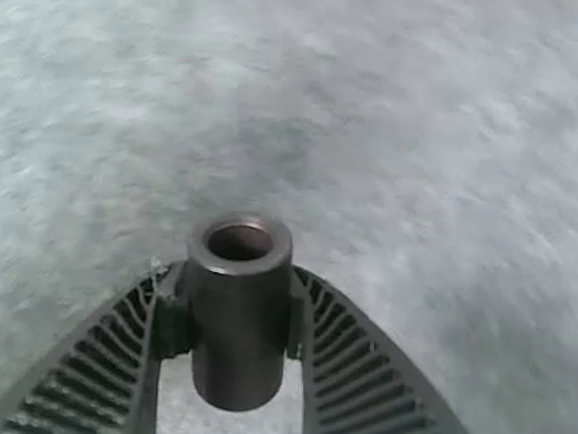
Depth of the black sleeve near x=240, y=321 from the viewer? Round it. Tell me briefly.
Approximately 12 cm.
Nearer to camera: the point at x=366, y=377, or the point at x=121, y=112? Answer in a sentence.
Pretty sure it's the point at x=366, y=377.
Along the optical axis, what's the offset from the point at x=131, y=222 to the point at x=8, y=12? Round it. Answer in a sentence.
I'd say 5 cm.
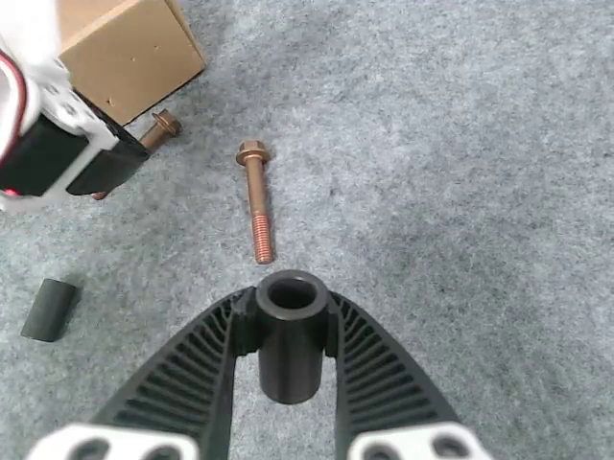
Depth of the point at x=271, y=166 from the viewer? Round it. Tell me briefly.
Approximately 26 cm.
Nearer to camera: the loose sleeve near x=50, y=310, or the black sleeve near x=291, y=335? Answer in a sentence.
Pretty sure it's the black sleeve.
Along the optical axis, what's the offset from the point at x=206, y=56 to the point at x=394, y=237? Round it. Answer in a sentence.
I'd say -8 cm.
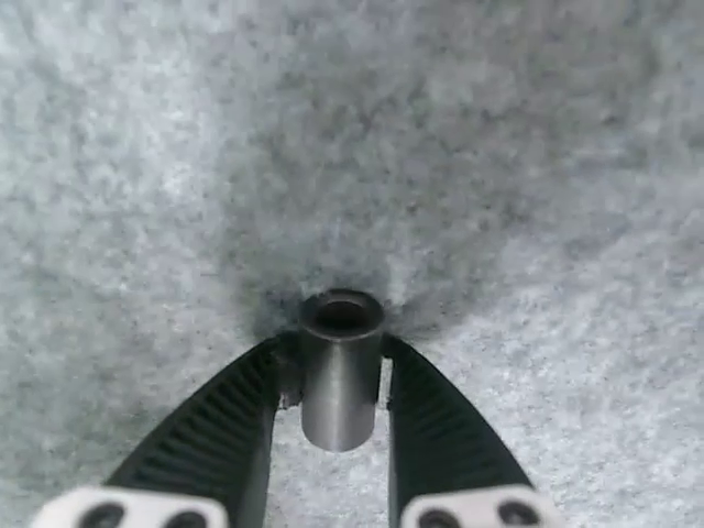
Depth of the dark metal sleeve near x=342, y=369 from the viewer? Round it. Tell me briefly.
Approximately 11 cm.
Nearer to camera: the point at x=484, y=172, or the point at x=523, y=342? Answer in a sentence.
Pretty sure it's the point at x=484, y=172.
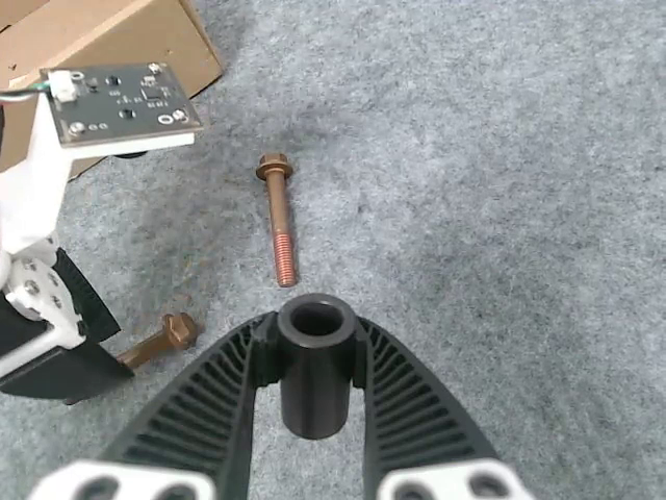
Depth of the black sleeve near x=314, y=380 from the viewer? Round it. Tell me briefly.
Approximately 12 cm.
